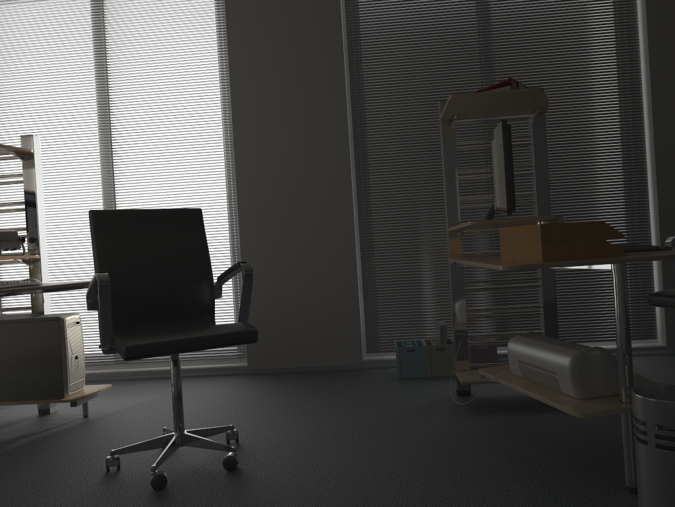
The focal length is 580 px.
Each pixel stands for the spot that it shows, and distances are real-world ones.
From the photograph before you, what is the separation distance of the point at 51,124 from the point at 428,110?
2764mm

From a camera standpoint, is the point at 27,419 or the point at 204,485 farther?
the point at 27,419

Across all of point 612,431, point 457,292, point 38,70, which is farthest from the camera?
point 38,70

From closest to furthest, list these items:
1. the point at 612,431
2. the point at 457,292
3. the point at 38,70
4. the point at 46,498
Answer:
the point at 46,498 → the point at 612,431 → the point at 457,292 → the point at 38,70

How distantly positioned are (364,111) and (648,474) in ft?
9.93

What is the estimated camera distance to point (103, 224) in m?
2.48

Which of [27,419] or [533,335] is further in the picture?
[27,419]

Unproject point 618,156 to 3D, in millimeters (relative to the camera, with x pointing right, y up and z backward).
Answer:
(1887, 648, -3924)

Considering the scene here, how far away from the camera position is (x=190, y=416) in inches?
119

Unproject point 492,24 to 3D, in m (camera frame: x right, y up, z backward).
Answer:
(1.06, 1.56, -3.98)

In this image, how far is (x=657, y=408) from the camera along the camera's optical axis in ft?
4.97

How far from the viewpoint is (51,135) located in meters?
4.34

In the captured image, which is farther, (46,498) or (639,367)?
(639,367)

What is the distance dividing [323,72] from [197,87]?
90 cm

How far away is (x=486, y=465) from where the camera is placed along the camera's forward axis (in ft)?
6.92

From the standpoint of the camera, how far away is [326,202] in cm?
400

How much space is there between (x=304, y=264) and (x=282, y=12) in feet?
5.68

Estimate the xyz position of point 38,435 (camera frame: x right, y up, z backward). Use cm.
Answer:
(-146, -89, -286)

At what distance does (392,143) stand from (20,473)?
113 inches

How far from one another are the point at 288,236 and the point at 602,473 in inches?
100

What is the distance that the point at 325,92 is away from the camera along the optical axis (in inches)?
157

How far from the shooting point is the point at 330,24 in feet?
13.1

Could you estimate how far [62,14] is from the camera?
14.2ft
